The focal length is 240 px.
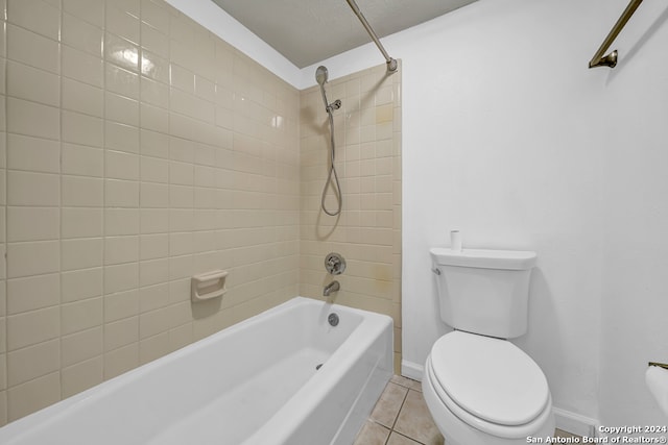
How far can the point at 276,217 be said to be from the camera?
63.5 inches

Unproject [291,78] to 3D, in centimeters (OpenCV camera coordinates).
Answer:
(-30, -102, 172)

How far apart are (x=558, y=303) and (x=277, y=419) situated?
127 cm

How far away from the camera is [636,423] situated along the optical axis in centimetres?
79

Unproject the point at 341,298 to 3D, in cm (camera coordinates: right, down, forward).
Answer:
(5, 51, 164)

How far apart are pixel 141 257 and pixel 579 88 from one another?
6.53 feet

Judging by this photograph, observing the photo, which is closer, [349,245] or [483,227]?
[483,227]

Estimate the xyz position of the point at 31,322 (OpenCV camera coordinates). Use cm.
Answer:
(-94, 31, 76)

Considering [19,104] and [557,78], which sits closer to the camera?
[19,104]

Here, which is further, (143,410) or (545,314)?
(545,314)

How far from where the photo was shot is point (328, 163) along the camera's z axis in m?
1.67

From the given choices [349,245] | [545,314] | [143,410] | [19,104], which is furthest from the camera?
[349,245]

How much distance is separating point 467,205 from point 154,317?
156cm

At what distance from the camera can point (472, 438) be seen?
0.69 meters

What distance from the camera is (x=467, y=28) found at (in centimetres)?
127

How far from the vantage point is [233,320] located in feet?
4.43

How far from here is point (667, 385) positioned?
53cm

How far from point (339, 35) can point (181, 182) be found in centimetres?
124

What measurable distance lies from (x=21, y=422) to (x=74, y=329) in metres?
0.26

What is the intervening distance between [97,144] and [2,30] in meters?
0.34

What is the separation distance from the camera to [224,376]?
47.8 inches

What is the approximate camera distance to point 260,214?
1503 millimetres

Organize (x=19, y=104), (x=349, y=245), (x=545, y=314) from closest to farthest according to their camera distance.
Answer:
(x=19, y=104), (x=545, y=314), (x=349, y=245)
